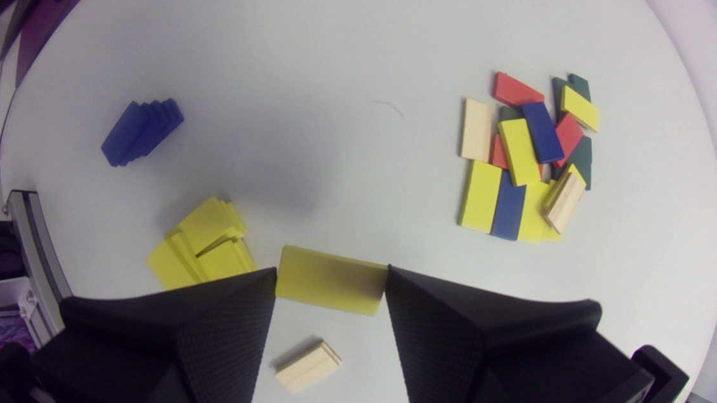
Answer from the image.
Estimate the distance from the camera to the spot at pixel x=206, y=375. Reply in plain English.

Its depth is about 6.0 cm.

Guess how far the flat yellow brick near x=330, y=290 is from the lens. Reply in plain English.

13.3 cm from the camera.

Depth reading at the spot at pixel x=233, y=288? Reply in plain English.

About 8.8 cm from the camera.

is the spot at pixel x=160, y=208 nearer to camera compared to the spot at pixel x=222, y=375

no

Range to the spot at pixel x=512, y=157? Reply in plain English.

Approximately 16.5 cm.

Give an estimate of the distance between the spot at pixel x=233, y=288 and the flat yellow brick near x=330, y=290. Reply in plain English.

I get 5.5 cm.

